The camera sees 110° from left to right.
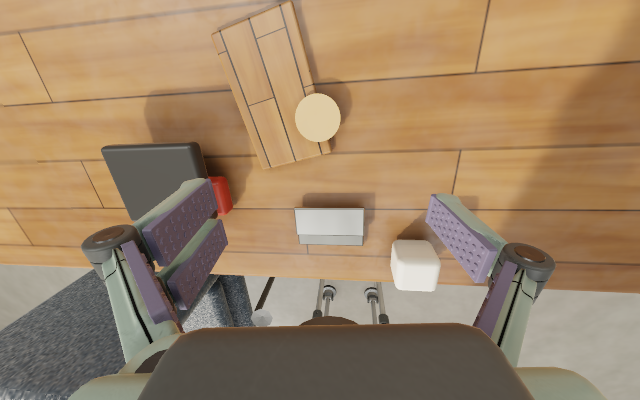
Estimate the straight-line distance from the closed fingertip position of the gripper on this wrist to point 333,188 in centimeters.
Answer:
21.9

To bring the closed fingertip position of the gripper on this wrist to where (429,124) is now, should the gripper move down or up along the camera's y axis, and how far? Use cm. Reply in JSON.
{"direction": "up", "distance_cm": 10.5}

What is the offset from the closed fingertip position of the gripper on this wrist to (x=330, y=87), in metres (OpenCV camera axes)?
(0.012, -0.151, 0.161)

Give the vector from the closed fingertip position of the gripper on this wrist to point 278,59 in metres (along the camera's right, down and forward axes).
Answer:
(-0.053, -0.180, 0.148)

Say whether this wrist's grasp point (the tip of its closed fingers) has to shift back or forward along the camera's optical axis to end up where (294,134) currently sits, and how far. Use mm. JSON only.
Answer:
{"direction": "forward", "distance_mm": 183}

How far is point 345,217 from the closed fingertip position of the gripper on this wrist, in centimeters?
22.0

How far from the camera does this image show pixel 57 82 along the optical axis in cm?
33.5

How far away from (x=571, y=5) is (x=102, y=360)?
0.981 m

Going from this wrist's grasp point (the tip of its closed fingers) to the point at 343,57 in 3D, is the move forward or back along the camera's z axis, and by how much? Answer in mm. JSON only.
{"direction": "forward", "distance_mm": 146}

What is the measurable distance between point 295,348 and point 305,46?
1.077 ft

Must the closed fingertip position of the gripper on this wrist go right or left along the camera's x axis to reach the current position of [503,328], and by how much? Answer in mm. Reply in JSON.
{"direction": "right", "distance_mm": 46}

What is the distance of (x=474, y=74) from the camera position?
269 mm

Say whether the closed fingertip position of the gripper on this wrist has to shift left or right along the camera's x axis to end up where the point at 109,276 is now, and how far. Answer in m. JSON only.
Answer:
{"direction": "left", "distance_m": 0.064}

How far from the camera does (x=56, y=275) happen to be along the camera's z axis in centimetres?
175.6

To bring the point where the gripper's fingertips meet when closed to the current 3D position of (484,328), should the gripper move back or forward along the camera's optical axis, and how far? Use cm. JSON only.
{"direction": "back", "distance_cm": 7.3}

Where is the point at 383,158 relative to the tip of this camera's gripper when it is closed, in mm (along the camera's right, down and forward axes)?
(88, -65, 189)

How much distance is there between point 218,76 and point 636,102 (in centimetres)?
50.5

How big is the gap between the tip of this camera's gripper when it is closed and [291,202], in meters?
0.241

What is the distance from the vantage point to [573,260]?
0.349 metres

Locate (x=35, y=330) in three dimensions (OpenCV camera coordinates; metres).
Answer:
(-0.747, 0.342, 0.596)
